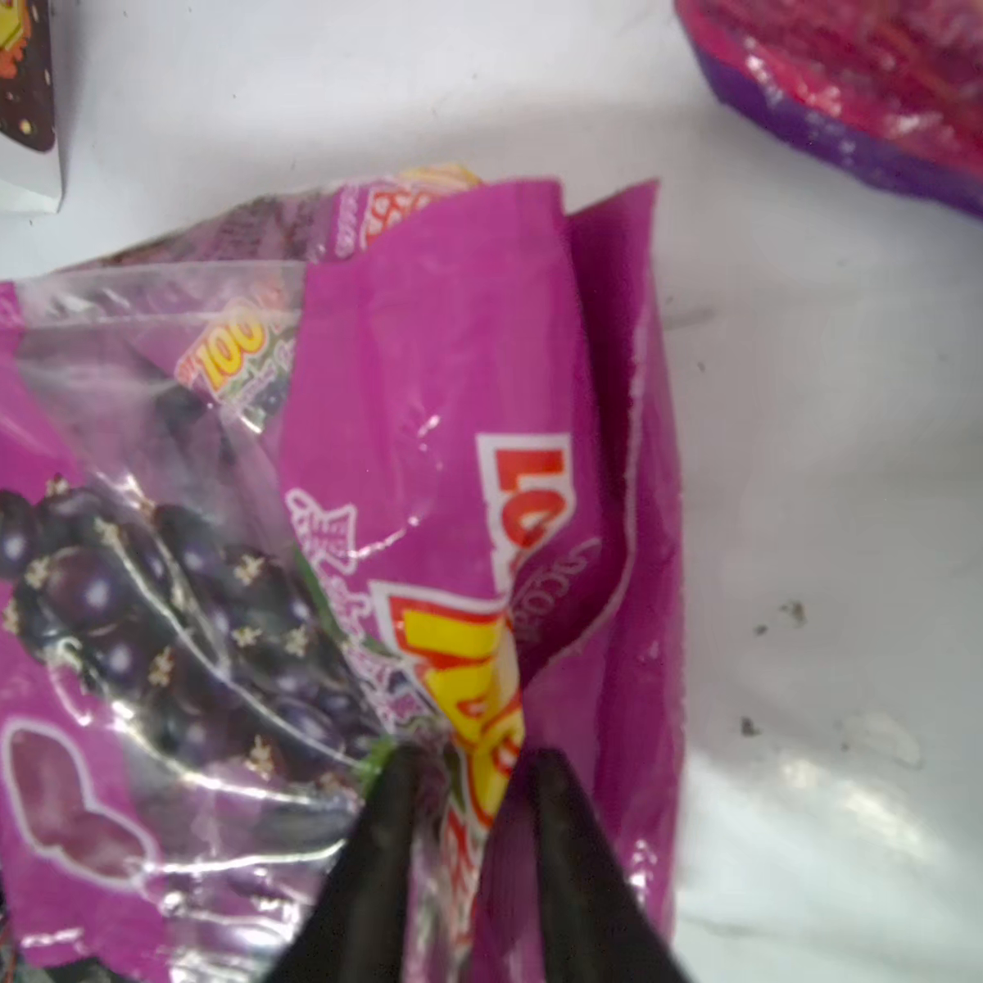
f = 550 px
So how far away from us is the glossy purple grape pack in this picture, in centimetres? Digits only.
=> 8.7
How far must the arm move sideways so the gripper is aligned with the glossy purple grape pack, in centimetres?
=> left: 4.0
